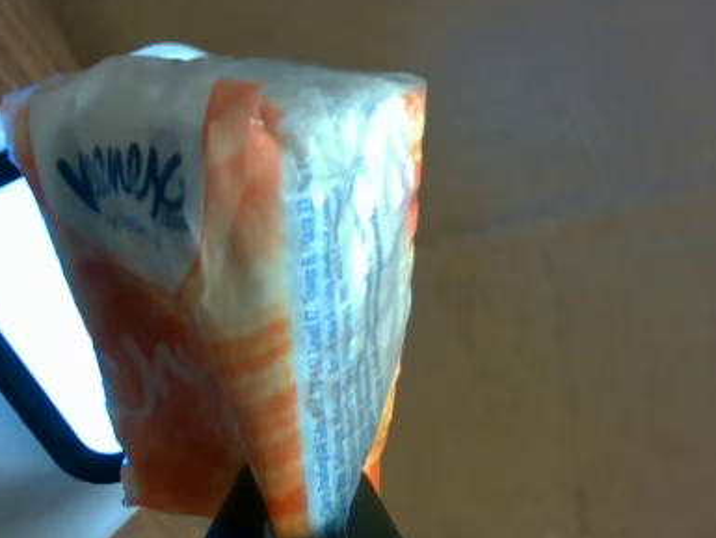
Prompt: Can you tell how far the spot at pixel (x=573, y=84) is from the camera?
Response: 18.4 cm

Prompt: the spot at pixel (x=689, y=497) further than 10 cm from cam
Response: yep

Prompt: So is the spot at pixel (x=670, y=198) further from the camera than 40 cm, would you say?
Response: nope

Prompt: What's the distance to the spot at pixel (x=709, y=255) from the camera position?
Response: 18.9 cm

